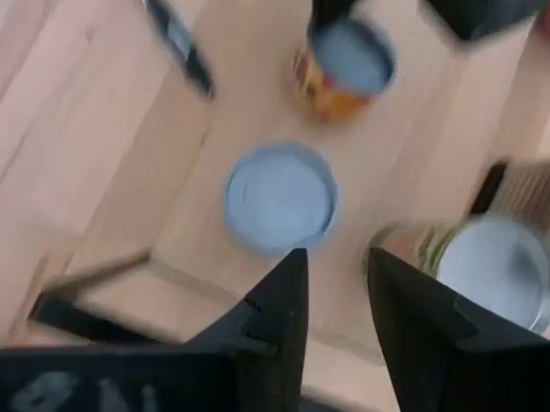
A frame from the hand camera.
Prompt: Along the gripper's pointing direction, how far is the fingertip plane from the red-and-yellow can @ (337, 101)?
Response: 0.144 metres

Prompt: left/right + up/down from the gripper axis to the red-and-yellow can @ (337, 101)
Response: right: 0.008 metres, then up: 0.036 metres

